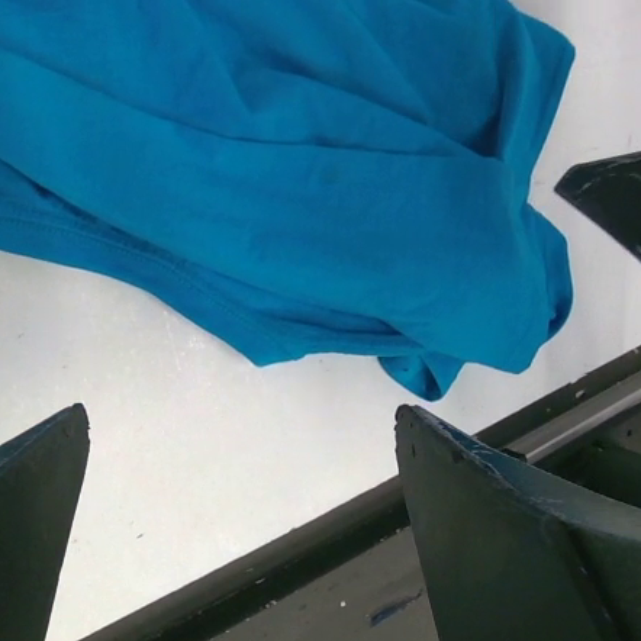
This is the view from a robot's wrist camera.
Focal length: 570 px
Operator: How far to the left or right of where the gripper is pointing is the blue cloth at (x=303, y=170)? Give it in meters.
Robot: For the blue cloth at (x=303, y=170): 0.031 m right.
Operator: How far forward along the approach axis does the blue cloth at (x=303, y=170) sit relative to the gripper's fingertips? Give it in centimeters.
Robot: Something like 16.8 cm.
